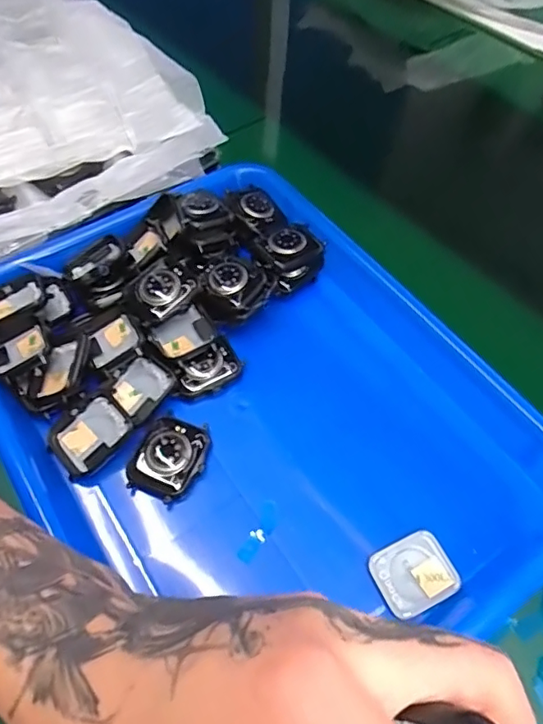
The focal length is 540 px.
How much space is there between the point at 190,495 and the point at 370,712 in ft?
0.62

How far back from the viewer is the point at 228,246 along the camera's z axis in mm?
371

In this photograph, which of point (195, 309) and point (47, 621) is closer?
point (47, 621)

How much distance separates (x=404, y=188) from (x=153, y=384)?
201.0cm

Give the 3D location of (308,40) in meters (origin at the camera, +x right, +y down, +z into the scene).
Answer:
(0.061, -0.541, 0.910)

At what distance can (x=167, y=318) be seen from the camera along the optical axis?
0.33 meters

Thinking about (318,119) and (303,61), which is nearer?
(303,61)

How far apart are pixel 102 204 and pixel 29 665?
0.980 ft

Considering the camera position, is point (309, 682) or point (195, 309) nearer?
point (309, 682)

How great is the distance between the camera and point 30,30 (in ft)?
1.50

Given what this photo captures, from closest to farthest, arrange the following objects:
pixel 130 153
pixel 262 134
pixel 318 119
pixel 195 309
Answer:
pixel 195 309
pixel 130 153
pixel 262 134
pixel 318 119

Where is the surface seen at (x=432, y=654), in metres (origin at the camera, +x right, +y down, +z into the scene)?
(0.042, 0.076, 0.141)

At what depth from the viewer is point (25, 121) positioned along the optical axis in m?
0.39

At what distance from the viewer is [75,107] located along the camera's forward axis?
395 mm

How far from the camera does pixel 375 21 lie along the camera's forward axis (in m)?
0.74

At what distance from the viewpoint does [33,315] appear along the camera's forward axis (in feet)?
1.09

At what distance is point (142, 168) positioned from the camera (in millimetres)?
379

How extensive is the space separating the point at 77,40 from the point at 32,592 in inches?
17.42

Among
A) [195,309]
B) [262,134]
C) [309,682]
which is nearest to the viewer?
[309,682]

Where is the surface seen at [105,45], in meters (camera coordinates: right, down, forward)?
(-0.132, -0.251, 0.428)

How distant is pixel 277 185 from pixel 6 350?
0.23 m

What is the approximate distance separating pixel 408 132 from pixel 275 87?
1197mm

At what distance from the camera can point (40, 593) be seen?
0.541ft
